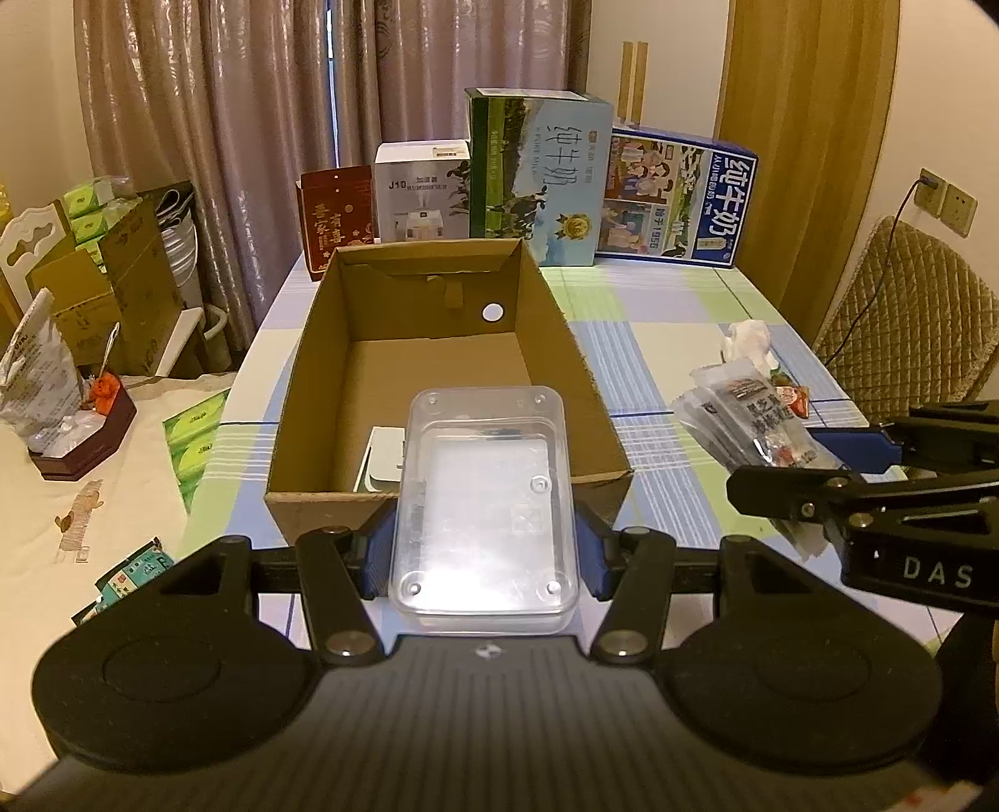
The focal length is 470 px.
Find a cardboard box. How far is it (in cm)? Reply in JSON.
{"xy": [397, 325], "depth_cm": 55.4}
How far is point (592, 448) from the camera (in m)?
0.32
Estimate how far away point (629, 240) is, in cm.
74.0
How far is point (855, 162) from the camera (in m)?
0.72
